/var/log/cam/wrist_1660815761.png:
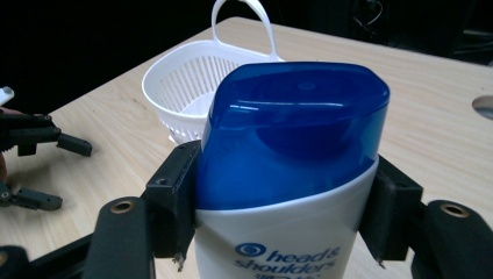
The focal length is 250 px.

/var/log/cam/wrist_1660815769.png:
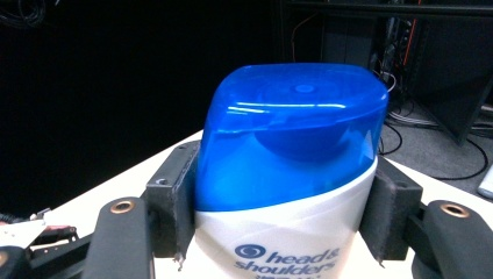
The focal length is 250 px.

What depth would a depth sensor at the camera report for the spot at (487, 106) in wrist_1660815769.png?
I'd estimate 137.5 centimeters.
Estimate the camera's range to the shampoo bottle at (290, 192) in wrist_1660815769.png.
The depth is 6.7 centimeters.
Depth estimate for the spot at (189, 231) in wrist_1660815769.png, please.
About 8.1 centimeters.
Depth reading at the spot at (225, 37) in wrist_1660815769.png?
It's about 113.8 centimeters away.
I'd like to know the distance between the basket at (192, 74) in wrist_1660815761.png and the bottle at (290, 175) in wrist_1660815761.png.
I'd say 28.0 centimeters.
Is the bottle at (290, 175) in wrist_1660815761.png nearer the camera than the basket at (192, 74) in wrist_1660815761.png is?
yes
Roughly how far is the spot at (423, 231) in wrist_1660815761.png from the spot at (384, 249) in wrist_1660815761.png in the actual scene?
Around 1.4 centimeters.
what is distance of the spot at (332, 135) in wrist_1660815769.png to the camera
Estimated at 6.2 centimeters.
